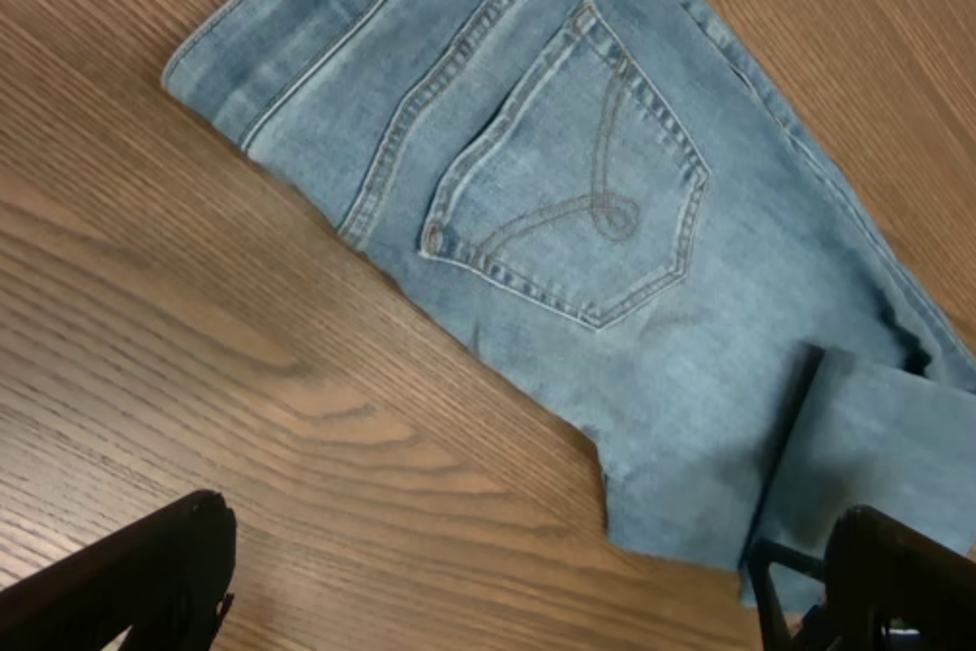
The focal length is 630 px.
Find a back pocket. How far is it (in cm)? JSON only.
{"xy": [565, 203], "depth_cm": 33.3}
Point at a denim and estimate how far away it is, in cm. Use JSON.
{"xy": [536, 132], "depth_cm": 32.1}
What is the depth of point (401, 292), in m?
0.310
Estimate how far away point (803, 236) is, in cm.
38.7
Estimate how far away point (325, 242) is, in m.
0.294
